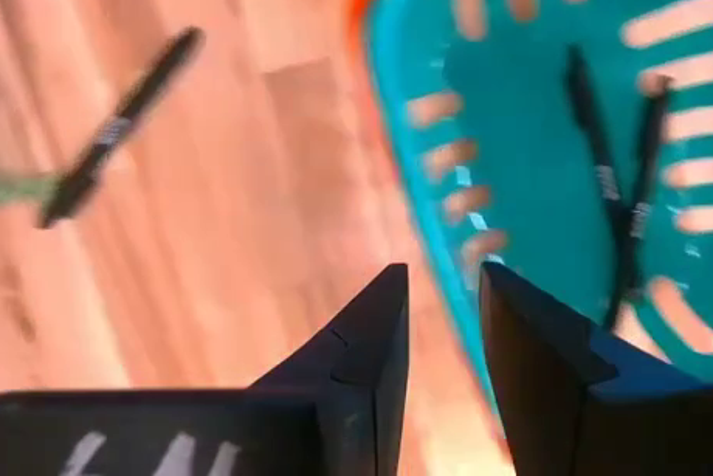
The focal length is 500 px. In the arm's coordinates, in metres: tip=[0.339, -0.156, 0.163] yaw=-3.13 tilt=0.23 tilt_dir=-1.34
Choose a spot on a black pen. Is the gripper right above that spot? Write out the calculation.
Black pen: pixel (76, 183)
Where the gripper would land: (442, 224)
Error right in the image ≈ -0.200 m
Error up in the image ≈ 0.003 m
Image right, in the arm's axes = (cos(yaw), sin(yaw)) = (cos(-3.13), sin(-3.13)) = (-1.000, -0.012)
Image up, in the arm's axes = (-sin(yaw), cos(yaw)) = (0.012, -1.000)
Move = error right * image right + error up * image up = -0.200 * (-1.000, -0.012) + 0.003 * (0.012, -1.000) = (0.200, -0.001) m
Goal = tip + move = (0.339, -0.156) + (0.200, -0.001) = (0.539, -0.157) m
Length of the move = sqrt(0.200^2 + (-0.001)^2) = 0.200 m
Lined up (within 0.02 m)? 0.200 >= 0.02, so no
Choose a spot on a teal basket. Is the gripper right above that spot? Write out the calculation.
Teal basket: pixel (710, 2)
Where the gripper would land: (442, 224)
Error right in the image ≈ 0.118 m
Error up in the image ≈ 0.090 m
Image right, in the arm's axes = (cos(yaw), sin(yaw)) = (cos(-3.13), sin(-3.13)) = (-1.000, -0.012)
Image up, in the arm's axes = (-sin(yaw), cos(yaw)) = (0.012, -1.000)
Move = error right * image right + error up * image up = 0.118 * (-1.000, -0.012) + 0.090 * (0.012, -1.000) = (-0.117, -0.091) m
Goal = tip + move = (0.339, -0.156) + (-0.117, -0.091) = (0.222, -0.247) m
Length of the move = sqrt((-0.117)^2 + (-0.091)^2) = 0.148 m
Lined up (within 0.02 m)? 0.148 >= 0.02, so no
